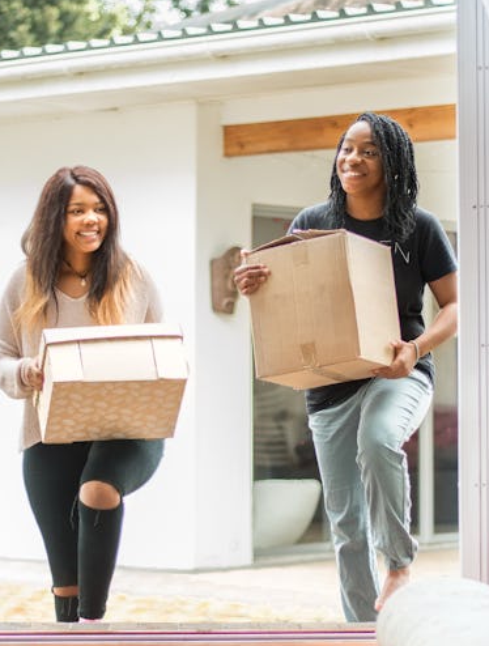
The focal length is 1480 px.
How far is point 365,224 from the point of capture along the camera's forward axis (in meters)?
4.12

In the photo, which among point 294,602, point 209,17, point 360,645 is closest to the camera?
point 360,645

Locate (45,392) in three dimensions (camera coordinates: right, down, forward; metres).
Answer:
(-0.52, 0.18, 3.82)

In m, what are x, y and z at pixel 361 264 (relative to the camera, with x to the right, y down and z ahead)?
(0.30, -0.15, 3.80)

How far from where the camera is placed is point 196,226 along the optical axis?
704 cm

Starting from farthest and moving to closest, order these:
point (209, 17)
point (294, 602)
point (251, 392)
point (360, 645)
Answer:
point (209, 17)
point (251, 392)
point (294, 602)
point (360, 645)

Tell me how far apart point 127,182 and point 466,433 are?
136 inches

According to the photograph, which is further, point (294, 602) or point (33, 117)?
point (33, 117)

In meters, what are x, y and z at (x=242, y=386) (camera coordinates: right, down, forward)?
(-0.01, 0.31, 7.19)

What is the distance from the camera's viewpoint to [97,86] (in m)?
6.88

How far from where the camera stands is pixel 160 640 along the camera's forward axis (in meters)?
3.77

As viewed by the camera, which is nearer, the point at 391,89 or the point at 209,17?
the point at 391,89

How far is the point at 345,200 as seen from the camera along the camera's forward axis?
4.14 m

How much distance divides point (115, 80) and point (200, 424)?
5.41 ft

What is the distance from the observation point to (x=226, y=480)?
23.2ft

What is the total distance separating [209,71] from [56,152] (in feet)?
3.53

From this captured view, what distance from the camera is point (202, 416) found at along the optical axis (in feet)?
23.0

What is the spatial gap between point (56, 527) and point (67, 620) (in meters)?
0.27

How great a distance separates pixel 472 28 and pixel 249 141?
9.65ft

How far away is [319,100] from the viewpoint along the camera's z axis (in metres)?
7.03

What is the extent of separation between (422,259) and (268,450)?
3526 millimetres

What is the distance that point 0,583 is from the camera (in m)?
6.66

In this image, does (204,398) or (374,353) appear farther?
(204,398)
